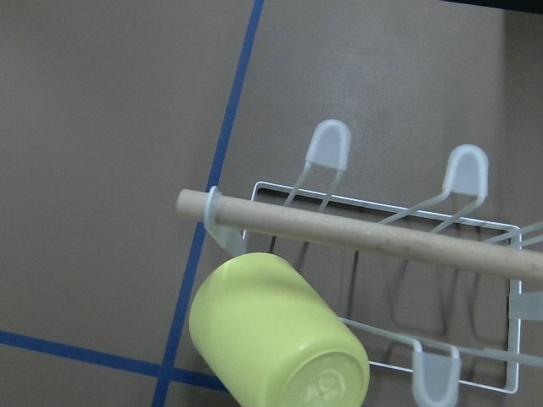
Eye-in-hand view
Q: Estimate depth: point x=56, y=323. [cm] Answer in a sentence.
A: The estimated depth of point x=56, y=323 from the camera is 32.8 centimetres.
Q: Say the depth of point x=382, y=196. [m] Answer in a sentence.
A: The camera sees point x=382, y=196 at a depth of 0.351 metres.
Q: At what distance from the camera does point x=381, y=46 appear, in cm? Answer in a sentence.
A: In camera coordinates, point x=381, y=46 has a depth of 39.3 centimetres.
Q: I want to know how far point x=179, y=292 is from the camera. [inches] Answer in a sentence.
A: Looking through the camera, point x=179, y=292 is about 13.1 inches away.
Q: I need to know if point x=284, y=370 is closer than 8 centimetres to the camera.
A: No.
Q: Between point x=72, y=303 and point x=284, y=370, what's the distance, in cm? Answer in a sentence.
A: Measured point to point, point x=72, y=303 and point x=284, y=370 are 24.3 centimetres apart.
